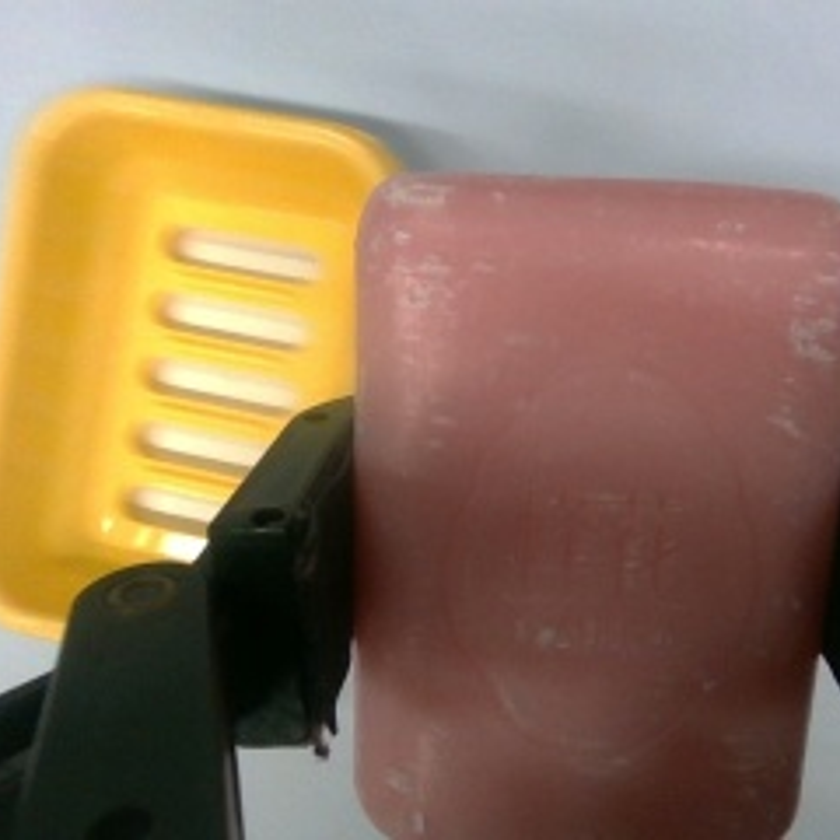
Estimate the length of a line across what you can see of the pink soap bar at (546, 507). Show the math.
Actual size ≈ 4.6 cm
Edges: (358, 507), (838, 507)
Size in the image = 838 − 358 = 480 px
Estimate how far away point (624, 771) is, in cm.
7.4
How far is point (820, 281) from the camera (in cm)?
6.5
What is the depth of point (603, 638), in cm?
7.1
